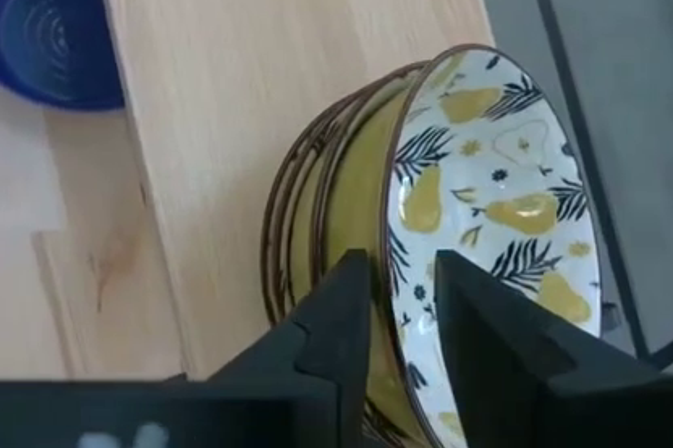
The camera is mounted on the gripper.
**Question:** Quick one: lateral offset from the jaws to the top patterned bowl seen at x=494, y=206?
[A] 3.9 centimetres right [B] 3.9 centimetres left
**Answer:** A

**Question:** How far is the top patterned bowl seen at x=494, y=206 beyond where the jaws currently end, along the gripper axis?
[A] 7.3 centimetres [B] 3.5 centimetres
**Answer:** A

